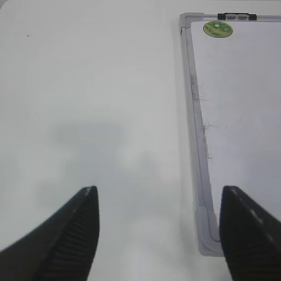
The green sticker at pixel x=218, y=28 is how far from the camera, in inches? 20.5 inches.
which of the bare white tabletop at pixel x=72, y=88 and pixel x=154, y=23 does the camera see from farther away Pixel x=154, y=23.
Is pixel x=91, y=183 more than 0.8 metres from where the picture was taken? No.
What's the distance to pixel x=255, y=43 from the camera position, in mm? 494 millimetres.
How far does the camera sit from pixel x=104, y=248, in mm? 307 millimetres.
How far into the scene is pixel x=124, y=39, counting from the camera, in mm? 524 millimetres.
